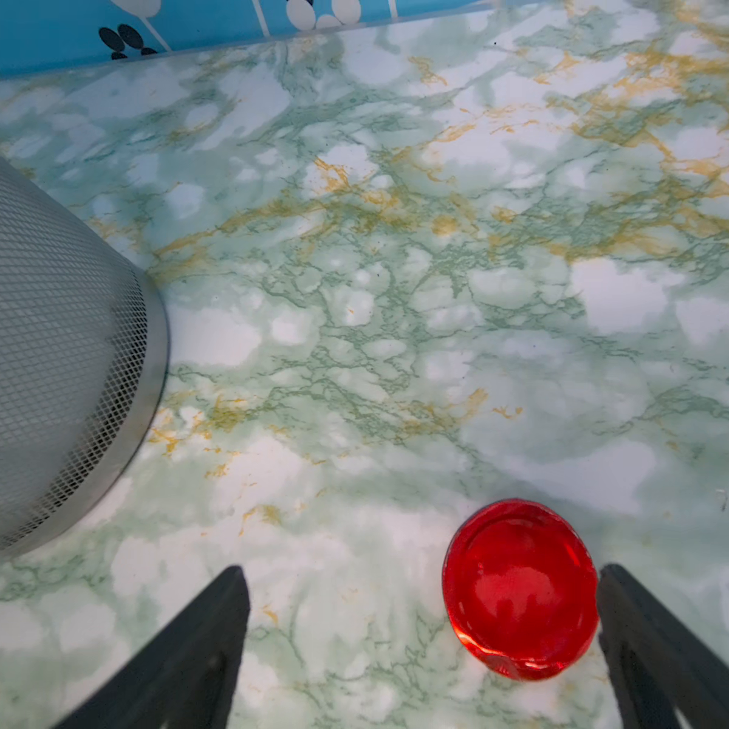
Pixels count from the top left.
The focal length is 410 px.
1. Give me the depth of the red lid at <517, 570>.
Roughly 0.164 meters.
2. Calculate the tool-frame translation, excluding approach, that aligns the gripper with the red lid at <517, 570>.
0.041 meters to the right, 0.057 meters down.
